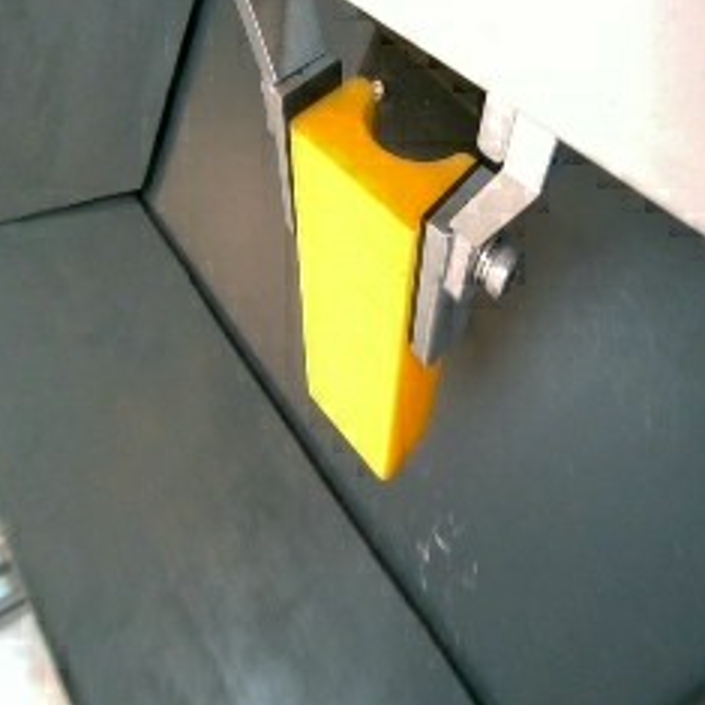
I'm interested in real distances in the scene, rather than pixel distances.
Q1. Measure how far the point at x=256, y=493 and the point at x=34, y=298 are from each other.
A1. About 25.8 cm.

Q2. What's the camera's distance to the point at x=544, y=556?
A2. About 28.2 cm.

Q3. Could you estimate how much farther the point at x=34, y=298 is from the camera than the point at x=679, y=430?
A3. About 18.5 cm.

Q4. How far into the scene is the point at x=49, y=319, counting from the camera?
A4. About 41.5 cm.

